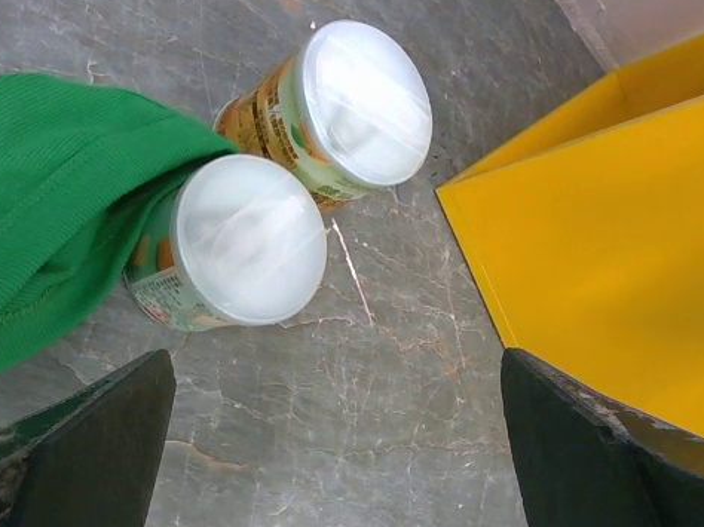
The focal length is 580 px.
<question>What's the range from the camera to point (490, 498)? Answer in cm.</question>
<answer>39.6 cm</answer>
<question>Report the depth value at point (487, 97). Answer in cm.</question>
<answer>47.4 cm</answer>
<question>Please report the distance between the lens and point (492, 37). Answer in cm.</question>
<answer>49.2 cm</answer>
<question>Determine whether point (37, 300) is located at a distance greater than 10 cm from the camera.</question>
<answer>yes</answer>
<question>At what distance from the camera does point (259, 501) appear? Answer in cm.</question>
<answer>28.3 cm</answer>
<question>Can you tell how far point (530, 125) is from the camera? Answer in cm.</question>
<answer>50.8 cm</answer>
